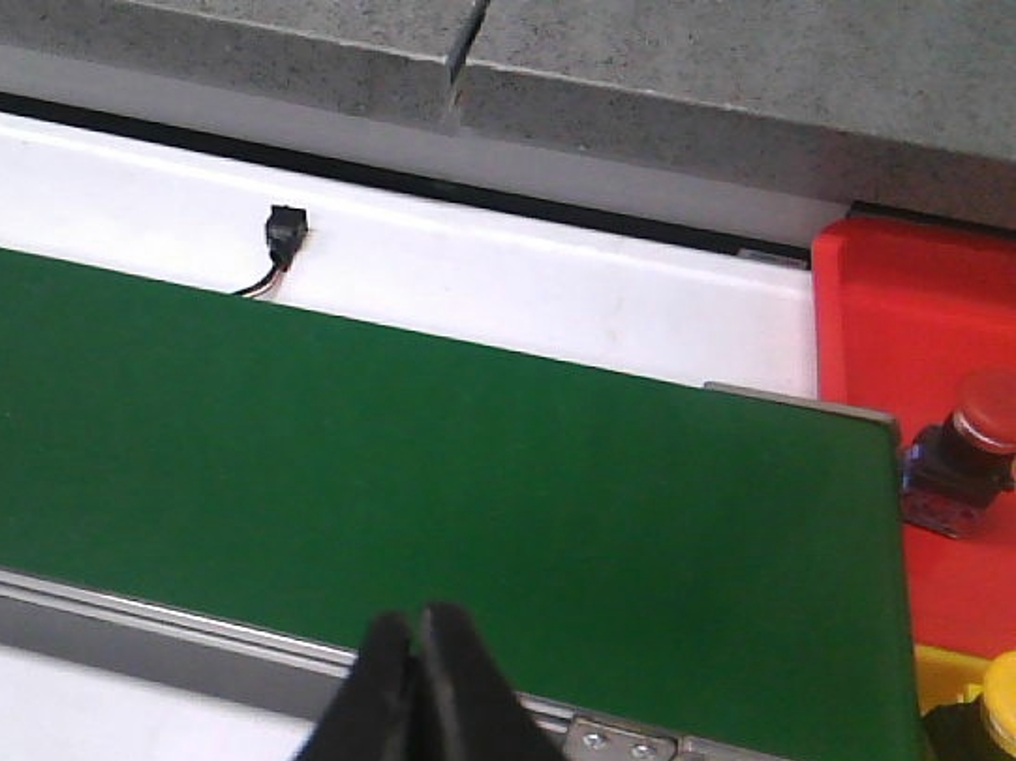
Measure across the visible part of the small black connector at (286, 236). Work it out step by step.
Real size: about 3.5 cm
Opposite edges: (286, 207), (286, 269)
Size in the image = 269 - 207 = 62 px
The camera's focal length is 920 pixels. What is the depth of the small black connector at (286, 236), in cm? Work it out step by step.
Depth = focal length * real size / size in the image = 920 * 3.5 / 62 = 51.9 cm
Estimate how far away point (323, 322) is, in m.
0.383
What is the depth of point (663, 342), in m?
0.477
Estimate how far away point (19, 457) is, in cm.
34.0
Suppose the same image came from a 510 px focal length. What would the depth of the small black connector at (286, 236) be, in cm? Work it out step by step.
Depth = focal length * real size / size in the image = 510 * 3.5 / 62 = 28.8 cm
